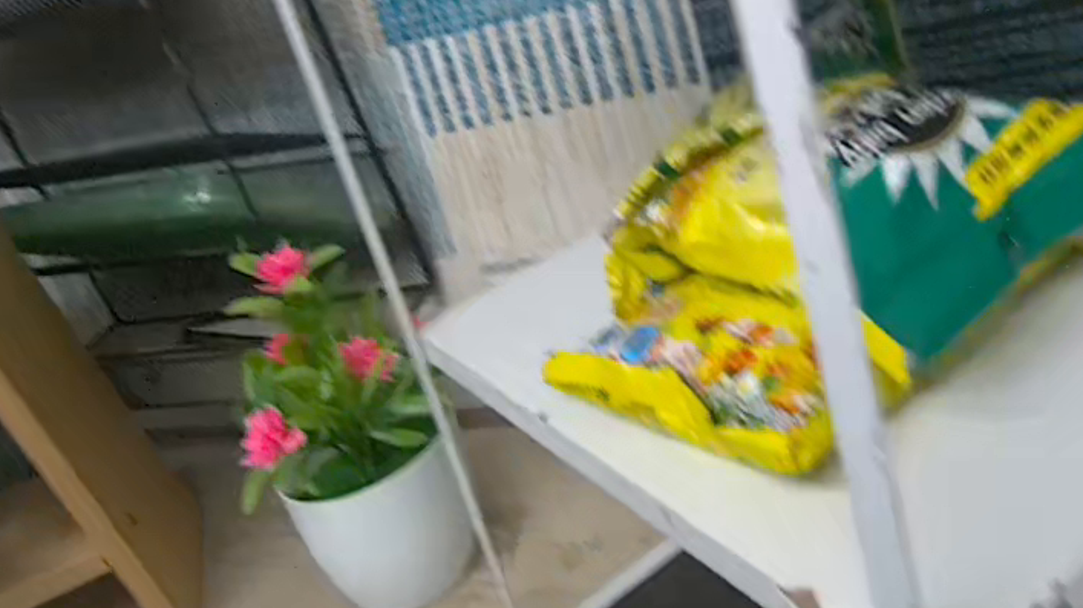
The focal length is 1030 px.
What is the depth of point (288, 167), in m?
0.65
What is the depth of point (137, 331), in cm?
74.5
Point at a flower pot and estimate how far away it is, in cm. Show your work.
Pixel: (389, 539)
Edge pixels: (318, 566), (464, 509)
Apparent span = √((464 - 318)² + (566 - 509)²) = 157 px
True span ≈ 8.0 cm
Distance from the camera = focal length × true span / apparent span = 1030 × 8.0 / 157 = 52.5 cm
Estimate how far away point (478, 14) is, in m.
0.67
